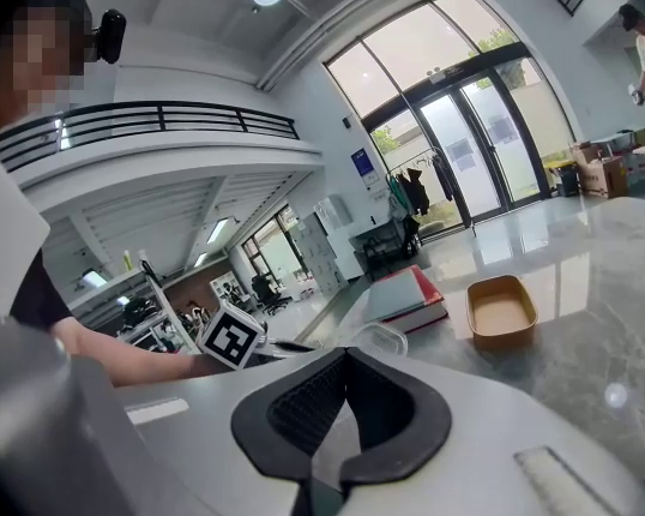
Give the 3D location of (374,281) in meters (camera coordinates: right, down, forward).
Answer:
(0.809, 0.367, 2.721)

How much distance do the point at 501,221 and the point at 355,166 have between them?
271.2 cm

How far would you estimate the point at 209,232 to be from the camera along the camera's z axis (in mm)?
3935

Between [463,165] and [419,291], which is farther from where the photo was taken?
[463,165]

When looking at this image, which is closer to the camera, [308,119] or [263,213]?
[308,119]

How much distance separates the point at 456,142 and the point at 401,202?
1.476m

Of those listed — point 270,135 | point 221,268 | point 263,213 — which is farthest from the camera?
point 221,268

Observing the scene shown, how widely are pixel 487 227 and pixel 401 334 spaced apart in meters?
3.068

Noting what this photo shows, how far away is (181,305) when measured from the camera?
5010 mm

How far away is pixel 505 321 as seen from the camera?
0.711 ft

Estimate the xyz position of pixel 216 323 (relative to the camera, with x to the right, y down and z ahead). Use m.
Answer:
(-0.141, 0.084, 0.218)

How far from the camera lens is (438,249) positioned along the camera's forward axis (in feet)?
8.310

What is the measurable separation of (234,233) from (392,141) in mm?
4955

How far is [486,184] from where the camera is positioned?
2.186 m

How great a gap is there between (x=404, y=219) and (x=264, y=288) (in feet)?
14.726

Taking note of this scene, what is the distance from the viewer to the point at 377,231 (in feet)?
10.600

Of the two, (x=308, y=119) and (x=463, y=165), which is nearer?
(x=463, y=165)

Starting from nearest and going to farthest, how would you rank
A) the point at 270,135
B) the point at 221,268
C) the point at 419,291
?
the point at 419,291
the point at 270,135
the point at 221,268

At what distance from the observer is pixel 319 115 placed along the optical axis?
308.0cm

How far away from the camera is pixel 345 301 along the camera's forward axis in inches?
112.00

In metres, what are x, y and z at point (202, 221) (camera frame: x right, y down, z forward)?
(-2.299, -0.687, 3.159)

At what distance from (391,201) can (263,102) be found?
3386mm

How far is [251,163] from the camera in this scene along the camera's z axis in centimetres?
223.5
